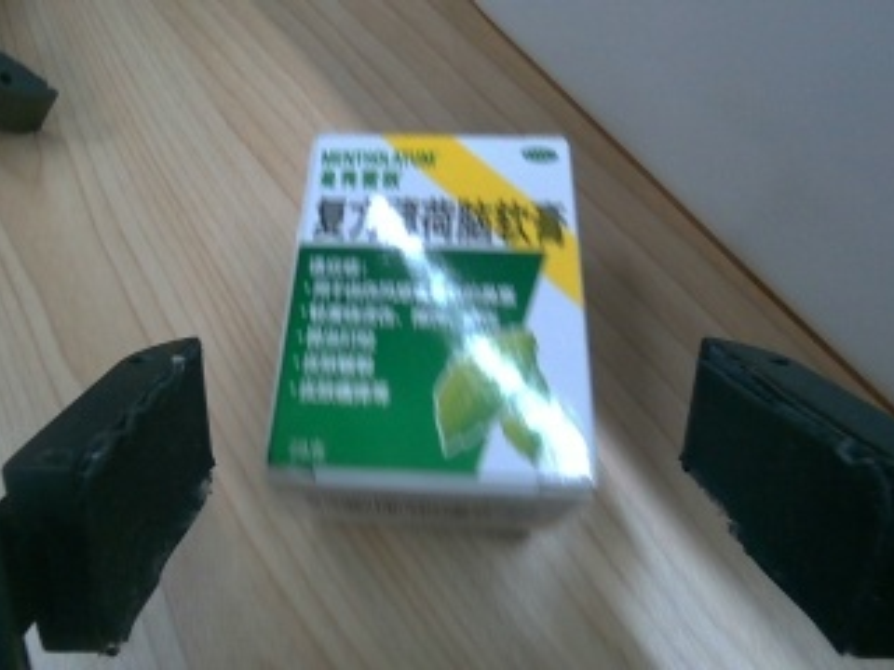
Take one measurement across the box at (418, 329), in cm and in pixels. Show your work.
True size ≈ 4.5 cm
Edge pixels: (285, 327), (584, 333)
Size in the image = √((584 − 285)² + (333 − 327)²) = 299 px
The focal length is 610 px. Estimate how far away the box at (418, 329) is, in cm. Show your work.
Distance from the camera = focal length × true size / size in the image = 610 × 4.5 / 299 = 9.2 cm
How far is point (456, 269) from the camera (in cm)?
9.7
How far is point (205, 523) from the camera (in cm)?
12.6
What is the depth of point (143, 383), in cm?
7.8
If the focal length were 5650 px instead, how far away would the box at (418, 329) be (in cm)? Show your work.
Distance from the camera = focal length × true size / size in the image = 5650 × 4.5 / 299 = 85.0 cm
